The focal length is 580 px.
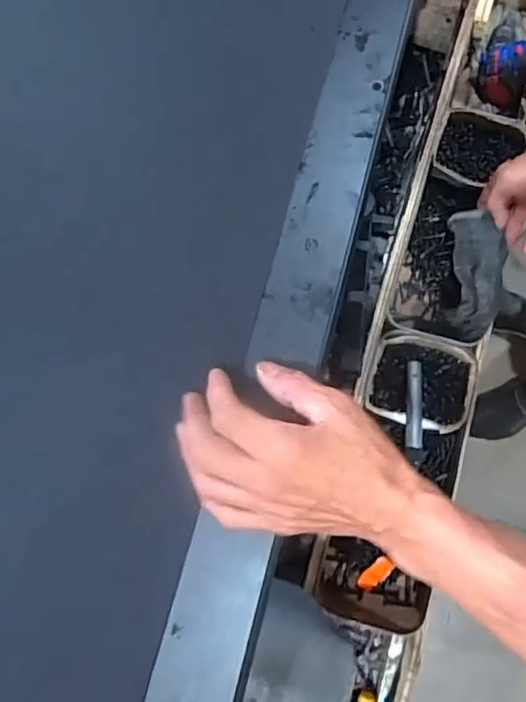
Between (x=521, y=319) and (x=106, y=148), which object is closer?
(x=106, y=148)

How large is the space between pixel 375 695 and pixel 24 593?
1.331 feet

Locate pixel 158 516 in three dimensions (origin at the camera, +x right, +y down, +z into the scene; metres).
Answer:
(-0.109, 0.179, 0.741)

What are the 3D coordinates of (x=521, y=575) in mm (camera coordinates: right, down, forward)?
(150, 126, 334)

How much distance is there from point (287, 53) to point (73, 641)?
62.9 cm

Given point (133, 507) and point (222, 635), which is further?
point (133, 507)

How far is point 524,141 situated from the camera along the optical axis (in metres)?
0.69

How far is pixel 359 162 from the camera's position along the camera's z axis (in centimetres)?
44.5

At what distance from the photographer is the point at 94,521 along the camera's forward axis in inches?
28.75

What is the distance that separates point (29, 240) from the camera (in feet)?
2.48

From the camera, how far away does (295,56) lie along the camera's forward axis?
1.984 feet

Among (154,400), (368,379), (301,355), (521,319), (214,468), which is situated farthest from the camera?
(521,319)

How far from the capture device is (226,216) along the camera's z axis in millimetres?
753

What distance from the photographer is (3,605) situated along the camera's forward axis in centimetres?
67.1

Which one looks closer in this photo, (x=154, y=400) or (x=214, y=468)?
(x=214, y=468)

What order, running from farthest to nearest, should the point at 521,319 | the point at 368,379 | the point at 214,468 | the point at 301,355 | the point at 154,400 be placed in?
1. the point at 521,319
2. the point at 154,400
3. the point at 368,379
4. the point at 301,355
5. the point at 214,468

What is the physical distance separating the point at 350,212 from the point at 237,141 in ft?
1.01

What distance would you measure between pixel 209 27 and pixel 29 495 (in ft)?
1.80

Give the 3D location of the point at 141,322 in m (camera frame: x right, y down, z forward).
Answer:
(-0.148, -0.046, 0.794)

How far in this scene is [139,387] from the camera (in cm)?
79.4

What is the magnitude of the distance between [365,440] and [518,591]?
0.403 ft

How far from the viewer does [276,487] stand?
0.39 meters

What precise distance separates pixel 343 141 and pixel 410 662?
0.57m
